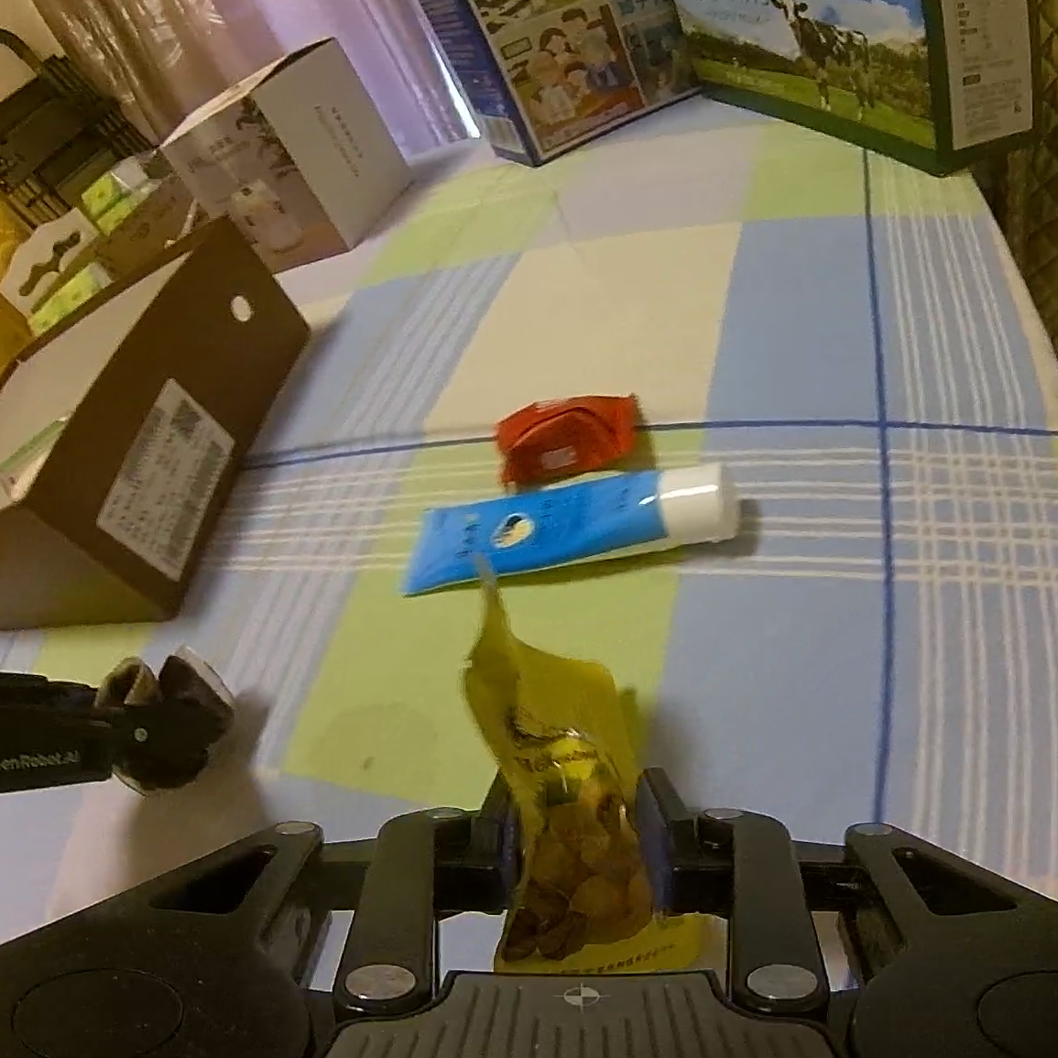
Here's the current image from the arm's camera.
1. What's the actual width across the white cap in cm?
3 cm
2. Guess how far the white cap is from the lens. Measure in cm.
22 cm
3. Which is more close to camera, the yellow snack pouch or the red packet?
The yellow snack pouch
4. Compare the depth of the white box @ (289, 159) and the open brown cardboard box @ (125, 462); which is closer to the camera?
The open brown cardboard box
